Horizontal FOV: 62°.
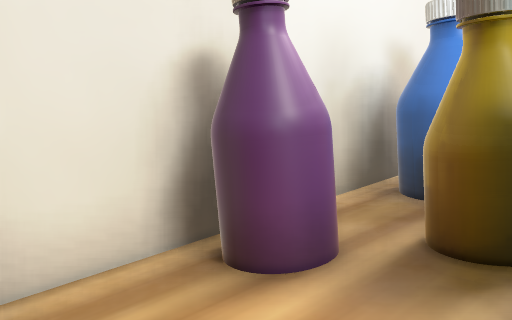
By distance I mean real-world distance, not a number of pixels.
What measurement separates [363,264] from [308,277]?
0.03m

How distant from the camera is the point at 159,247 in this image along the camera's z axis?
27.0 cm

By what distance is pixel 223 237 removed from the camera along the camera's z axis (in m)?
0.24

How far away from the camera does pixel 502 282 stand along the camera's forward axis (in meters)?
0.19

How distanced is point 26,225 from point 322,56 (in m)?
0.26

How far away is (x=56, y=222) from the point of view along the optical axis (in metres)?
0.23

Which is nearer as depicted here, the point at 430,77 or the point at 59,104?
the point at 59,104

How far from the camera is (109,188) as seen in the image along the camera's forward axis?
247mm

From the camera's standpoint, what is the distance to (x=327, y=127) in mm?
229

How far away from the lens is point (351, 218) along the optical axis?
0.31m

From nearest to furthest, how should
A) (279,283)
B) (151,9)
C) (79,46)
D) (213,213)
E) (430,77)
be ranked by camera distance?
(279,283) → (79,46) → (151,9) → (213,213) → (430,77)

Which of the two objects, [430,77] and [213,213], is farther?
[430,77]

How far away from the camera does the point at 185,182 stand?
0.28 meters

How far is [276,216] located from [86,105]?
12.2cm

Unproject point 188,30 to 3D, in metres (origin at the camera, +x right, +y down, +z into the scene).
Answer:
(-0.044, -0.084, 0.277)

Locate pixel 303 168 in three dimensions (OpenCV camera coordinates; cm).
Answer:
(2.4, 0.4, 21.8)

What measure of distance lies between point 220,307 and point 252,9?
0.15 meters

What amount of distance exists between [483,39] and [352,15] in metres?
0.19

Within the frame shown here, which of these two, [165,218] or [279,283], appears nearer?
[279,283]

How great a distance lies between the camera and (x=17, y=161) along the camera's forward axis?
0.705ft

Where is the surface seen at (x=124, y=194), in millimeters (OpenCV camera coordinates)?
(-78, 21, 253)

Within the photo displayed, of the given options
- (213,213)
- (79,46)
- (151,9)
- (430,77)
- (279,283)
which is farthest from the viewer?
(430,77)
